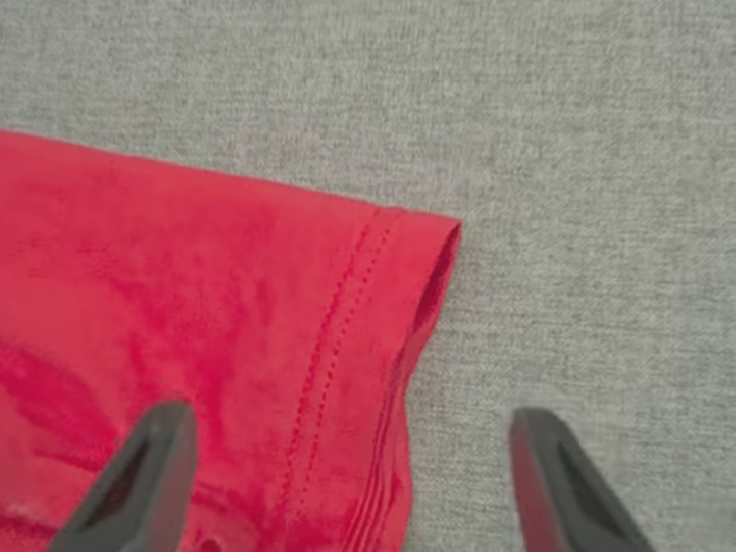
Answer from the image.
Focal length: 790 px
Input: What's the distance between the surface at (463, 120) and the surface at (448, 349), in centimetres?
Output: 5.5
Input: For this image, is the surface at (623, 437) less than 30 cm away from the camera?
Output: Yes
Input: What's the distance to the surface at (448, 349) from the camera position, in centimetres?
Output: 18.1
